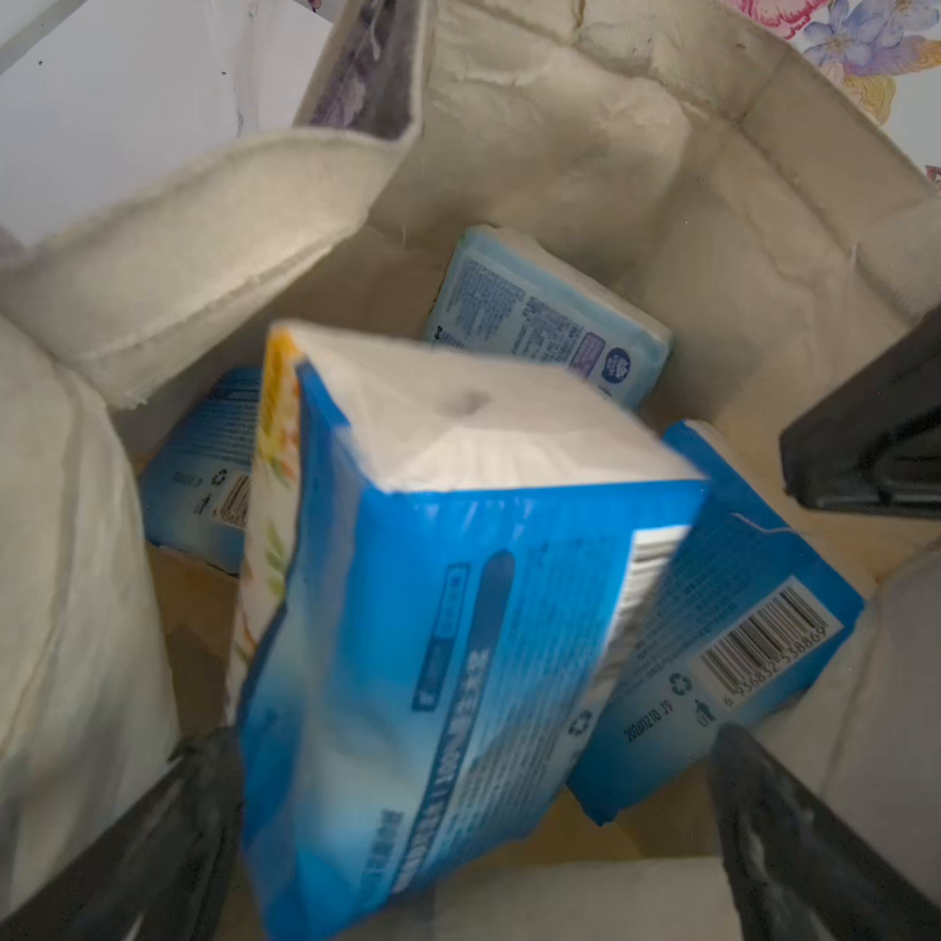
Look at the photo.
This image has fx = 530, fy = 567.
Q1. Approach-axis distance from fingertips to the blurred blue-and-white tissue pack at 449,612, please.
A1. The blurred blue-and-white tissue pack at 449,612: 1.0 cm.

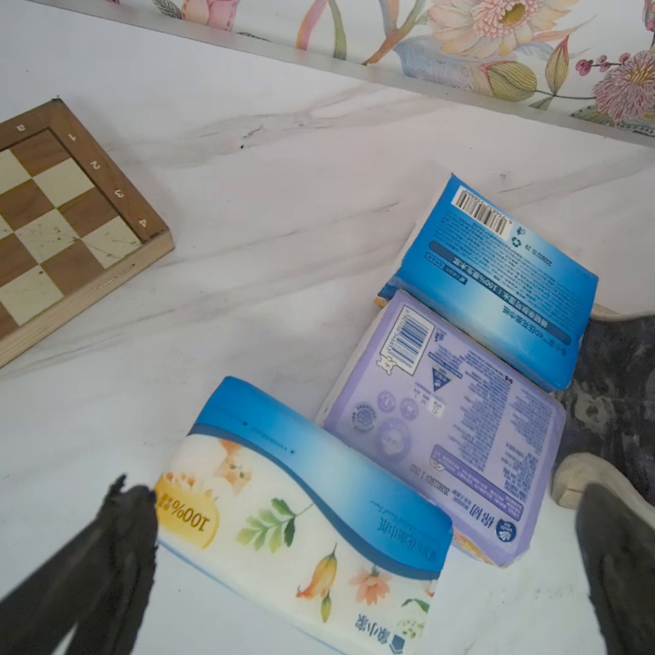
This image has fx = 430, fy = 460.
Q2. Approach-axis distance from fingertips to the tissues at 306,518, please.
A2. The tissues at 306,518: 6.0 cm.

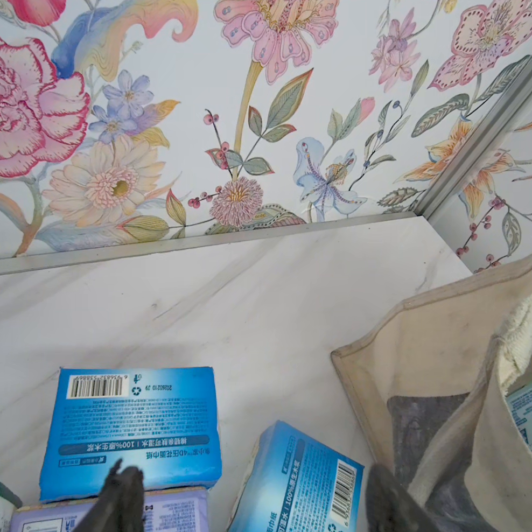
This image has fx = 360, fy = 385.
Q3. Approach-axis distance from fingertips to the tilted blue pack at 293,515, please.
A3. The tilted blue pack at 293,515: 11.5 cm.

